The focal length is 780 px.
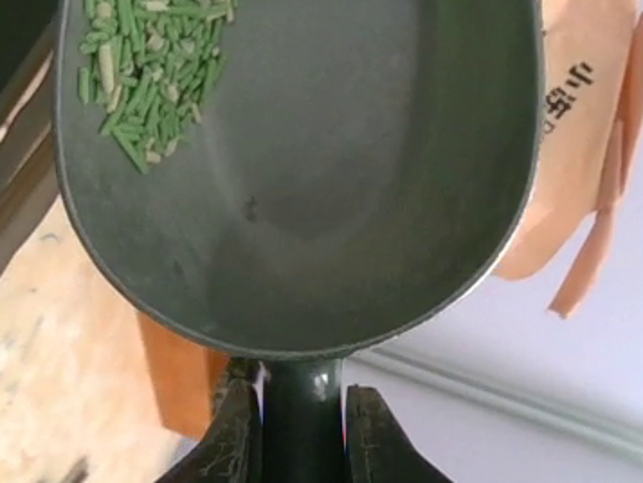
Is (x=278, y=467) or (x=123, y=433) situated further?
(x=123, y=433)

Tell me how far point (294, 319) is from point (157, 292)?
23 millimetres

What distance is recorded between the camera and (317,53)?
0.151 meters

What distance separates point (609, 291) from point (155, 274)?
0.712 m

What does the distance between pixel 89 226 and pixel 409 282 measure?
54mm

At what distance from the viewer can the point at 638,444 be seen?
0.909 metres

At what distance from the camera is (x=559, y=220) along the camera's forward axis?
1.204 feet

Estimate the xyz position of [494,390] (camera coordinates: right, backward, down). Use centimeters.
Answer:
(20.9, -92.9, 18.0)

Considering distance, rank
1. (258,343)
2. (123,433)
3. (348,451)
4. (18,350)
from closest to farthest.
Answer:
1. (348,451)
2. (258,343)
3. (18,350)
4. (123,433)

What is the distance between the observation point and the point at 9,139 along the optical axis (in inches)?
7.67

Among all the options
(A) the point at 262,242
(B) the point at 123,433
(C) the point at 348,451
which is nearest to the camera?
(C) the point at 348,451

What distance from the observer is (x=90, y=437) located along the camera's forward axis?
0.528 m

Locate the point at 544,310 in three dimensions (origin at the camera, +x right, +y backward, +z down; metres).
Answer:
(0.236, -0.814, 0.074)

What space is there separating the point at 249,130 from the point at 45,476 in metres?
0.397

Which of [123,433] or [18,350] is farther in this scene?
[123,433]

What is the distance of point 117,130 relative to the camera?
0.455 ft

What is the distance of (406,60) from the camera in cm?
14.9

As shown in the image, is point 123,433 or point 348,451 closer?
point 348,451

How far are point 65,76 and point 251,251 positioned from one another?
0.144 ft

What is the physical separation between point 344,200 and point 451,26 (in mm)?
38

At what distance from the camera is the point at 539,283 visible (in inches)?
31.02

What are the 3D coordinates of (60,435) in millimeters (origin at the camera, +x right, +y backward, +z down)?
(-161, -477, 120)

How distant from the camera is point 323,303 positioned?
137 mm
